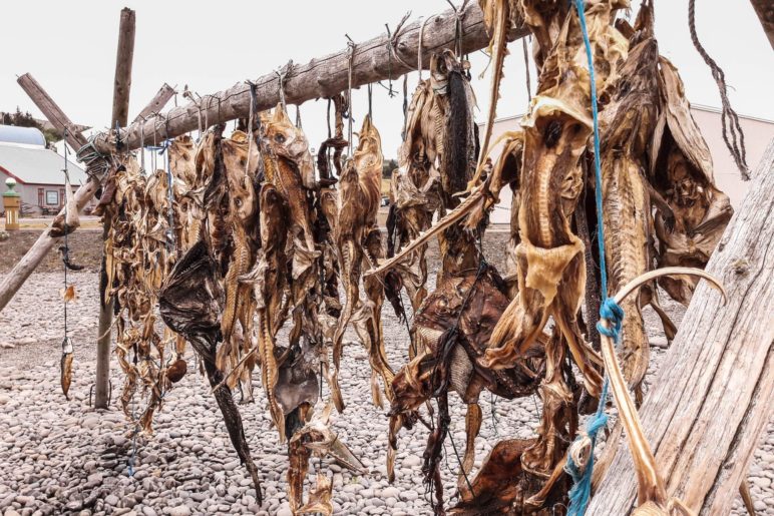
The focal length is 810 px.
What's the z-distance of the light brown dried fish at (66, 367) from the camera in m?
3.76 meters
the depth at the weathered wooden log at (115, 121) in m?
4.00 meters
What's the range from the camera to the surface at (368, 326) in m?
2.25 meters
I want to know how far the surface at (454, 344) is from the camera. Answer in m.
1.92 meters
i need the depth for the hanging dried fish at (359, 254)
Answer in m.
2.27 meters
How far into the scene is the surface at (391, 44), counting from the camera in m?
2.31 meters
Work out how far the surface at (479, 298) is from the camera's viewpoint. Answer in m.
1.94 meters
